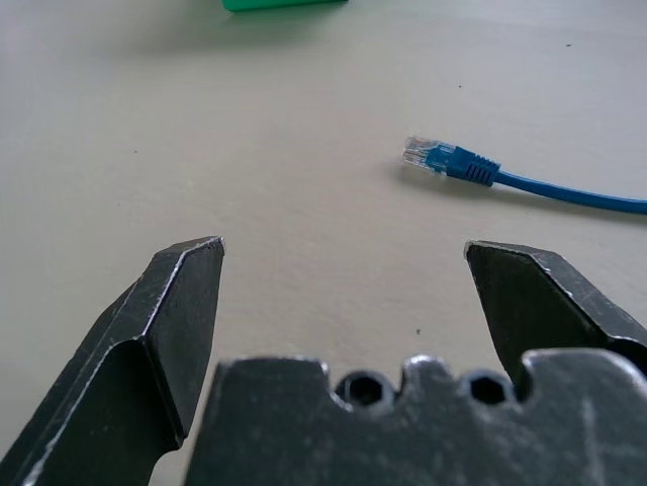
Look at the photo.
range to the spot at pixel [604, 309] = 6.4 centimeters
farthest of the spot at pixel [495, 291] and the spot at pixel [563, 324] = the spot at pixel [495, 291]
the spot at pixel [554, 334] to the spot at pixel [495, 291] straight line = 2.1 centimeters
the spot at pixel [375, 298] vs the spot at pixel [554, 334] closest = the spot at pixel [554, 334]
the spot at pixel [337, 237] depth from viewpoint = 17.0 centimeters
